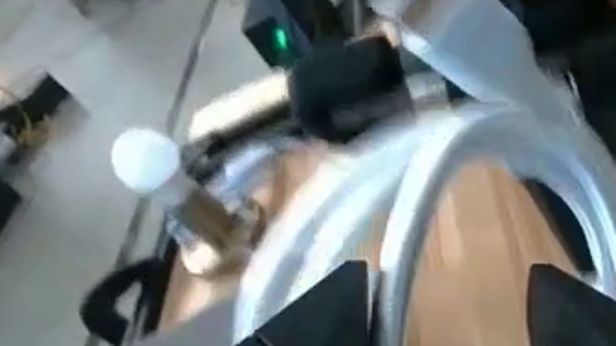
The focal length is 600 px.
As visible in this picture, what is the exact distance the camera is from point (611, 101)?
0.19m

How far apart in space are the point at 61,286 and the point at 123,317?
2.33 m

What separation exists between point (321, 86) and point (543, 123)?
100 mm

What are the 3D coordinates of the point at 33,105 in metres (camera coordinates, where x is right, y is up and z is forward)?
(-1.877, 0.467, 4.502)

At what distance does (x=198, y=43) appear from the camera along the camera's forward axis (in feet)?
13.31

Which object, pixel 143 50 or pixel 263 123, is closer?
pixel 263 123

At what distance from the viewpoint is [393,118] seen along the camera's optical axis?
9.10 inches

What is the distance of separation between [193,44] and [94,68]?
1194 millimetres

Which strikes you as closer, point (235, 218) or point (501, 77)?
point (501, 77)

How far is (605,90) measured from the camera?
190 mm

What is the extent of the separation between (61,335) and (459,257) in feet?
7.87

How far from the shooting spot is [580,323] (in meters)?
0.08

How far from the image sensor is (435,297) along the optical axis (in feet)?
1.47

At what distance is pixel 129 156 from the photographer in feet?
1.90

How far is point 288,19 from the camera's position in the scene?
1.89m

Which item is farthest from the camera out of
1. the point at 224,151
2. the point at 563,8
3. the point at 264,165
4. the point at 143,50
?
the point at 143,50

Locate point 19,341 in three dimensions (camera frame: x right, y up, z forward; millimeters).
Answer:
(-1190, -710, 2670)

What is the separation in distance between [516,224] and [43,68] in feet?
17.62

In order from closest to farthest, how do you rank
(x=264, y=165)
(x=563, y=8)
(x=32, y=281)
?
(x=563, y=8) < (x=264, y=165) < (x=32, y=281)

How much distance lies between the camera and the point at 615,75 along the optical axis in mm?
188

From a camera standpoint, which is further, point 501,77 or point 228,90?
point 228,90

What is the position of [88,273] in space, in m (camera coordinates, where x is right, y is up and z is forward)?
(-0.935, -0.442, 2.744)

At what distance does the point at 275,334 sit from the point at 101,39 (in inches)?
222.29
